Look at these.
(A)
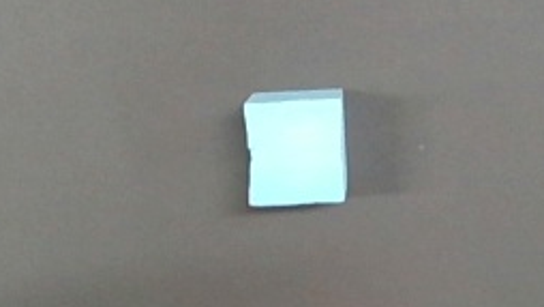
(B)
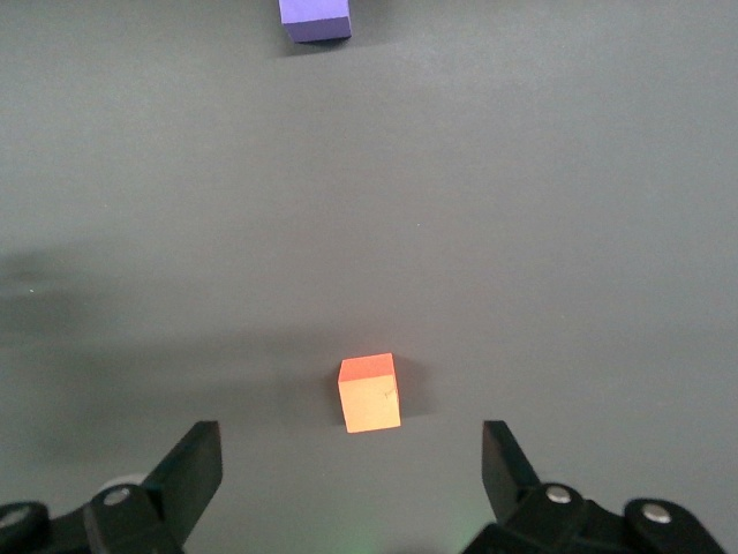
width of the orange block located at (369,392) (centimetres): 6.6
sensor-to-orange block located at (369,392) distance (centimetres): 49.2
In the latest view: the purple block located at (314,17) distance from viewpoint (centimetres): 40.7
